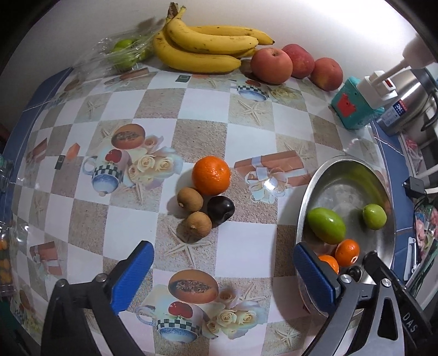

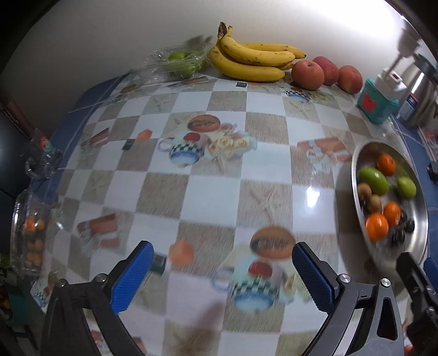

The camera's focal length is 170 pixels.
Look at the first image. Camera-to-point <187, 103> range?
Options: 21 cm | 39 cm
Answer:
21 cm
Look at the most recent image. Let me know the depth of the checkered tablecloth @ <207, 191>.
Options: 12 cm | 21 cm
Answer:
21 cm
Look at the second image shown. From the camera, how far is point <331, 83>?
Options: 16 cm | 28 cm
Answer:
28 cm
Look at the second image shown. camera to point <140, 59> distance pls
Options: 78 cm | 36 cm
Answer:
36 cm
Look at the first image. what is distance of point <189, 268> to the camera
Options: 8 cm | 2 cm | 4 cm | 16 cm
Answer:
16 cm
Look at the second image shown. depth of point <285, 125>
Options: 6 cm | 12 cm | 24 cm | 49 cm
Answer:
24 cm
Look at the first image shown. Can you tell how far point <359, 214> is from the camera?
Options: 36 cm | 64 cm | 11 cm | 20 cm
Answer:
20 cm
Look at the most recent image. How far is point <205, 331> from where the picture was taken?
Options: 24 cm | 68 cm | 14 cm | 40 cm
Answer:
14 cm
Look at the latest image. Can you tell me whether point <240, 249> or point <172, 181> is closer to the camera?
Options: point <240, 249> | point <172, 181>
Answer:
point <240, 249>
